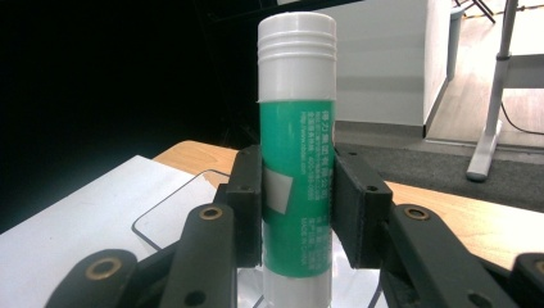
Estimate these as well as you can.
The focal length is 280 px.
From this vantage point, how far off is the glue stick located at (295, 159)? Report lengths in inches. I'd say 3.5 inches.
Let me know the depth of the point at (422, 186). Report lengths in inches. Looks like 46.2 inches.
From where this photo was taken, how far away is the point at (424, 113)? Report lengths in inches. Roughly 57.5 inches.
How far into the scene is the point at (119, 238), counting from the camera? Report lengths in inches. Approximately 12.4 inches.
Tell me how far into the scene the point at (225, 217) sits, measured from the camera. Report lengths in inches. Approximately 2.7 inches.
